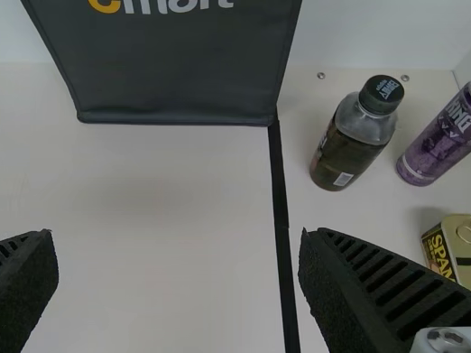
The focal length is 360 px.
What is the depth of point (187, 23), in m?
0.392
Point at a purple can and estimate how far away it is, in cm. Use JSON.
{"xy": [462, 125], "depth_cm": 39.3}
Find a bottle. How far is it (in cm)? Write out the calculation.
Location: (362, 125)
Edges: (331, 119), (384, 146)
Size in pixels = √((384 - 331)² + (146 - 119)²) = 59 px
Physical size ≈ 6.5 cm
Distance from the camera = focal length · physical size / size in pixels = 360 · 6.5 / 59 = 39.7 cm
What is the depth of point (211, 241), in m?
0.463
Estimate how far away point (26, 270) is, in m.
0.093
